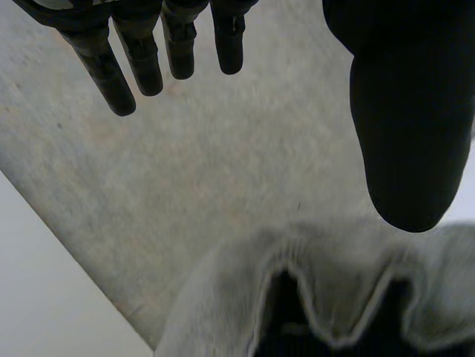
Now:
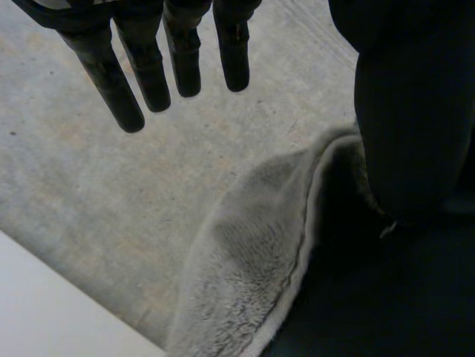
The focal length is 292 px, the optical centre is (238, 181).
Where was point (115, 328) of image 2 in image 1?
[110, 316]
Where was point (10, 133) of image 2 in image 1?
[57, 125]
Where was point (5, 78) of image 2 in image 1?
[63, 77]
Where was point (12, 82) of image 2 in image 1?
[68, 81]
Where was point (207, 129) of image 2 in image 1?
[229, 155]
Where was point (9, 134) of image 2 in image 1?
[56, 125]
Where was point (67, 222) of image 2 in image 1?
[89, 213]
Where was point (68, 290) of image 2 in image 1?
[77, 273]
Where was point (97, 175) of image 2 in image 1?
[123, 177]
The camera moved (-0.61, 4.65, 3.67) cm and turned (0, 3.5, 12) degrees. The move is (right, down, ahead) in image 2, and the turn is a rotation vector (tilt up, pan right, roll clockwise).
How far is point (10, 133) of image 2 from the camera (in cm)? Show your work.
In image 1: (57, 125)
Lens distortion: small
Corrected for the turn = (57, 125) rotated by (0, -3.5, -12) degrees = (23, 165)
Parallax in y = 165 − 133 = 32 px
Pixels from centre = 165 − 181 = -16 px
Depth = (focal length × move down − pixels from centre × move ahead) ÷ parallax = (292 × 4.65 − (-16) × 3.67) ÷ 32 = (1357.8 − (-58.72)) ÷ 32 = 1416.52 ÷ 32 = 44.3 cm
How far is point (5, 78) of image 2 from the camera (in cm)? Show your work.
In image 1: (63, 77)
Lens distortion: small
Corrected for the turn = (63, 77) rotated by (0, -3.5, -12) degrees = (19, 115)
Parallax in y = 115 − 78 = 37 px
Pixels from centre = 115 − 181 = -66 px
Depth = (focal length × move down − pixels from centre × move ahead) ÷ parallax = (292 × 4.65 − (-66) × 3.67) ÷ 37 = (1357.8 − (-242.22)) ÷ 37 = 1600.02 ÷ 37 = 43.2 cm
